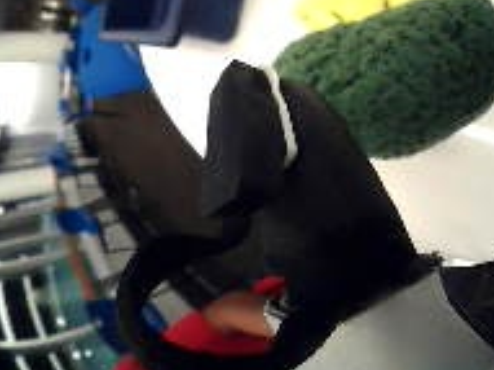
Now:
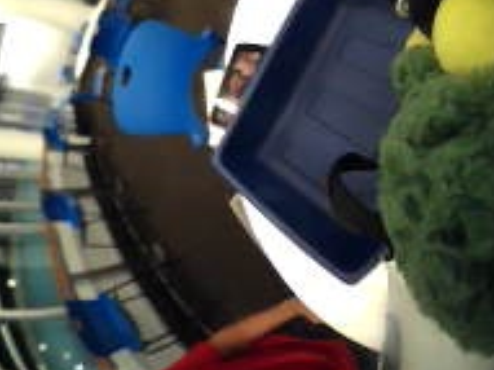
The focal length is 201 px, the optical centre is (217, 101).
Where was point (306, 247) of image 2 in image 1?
[142, 37]
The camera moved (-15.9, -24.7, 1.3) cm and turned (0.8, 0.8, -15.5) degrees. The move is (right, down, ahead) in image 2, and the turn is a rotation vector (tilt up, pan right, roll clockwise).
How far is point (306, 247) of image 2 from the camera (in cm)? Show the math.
Same point in image 1: (142, 37)
Lens distortion: too large to triangulate
Estimated depth ≈ 18.2 cm
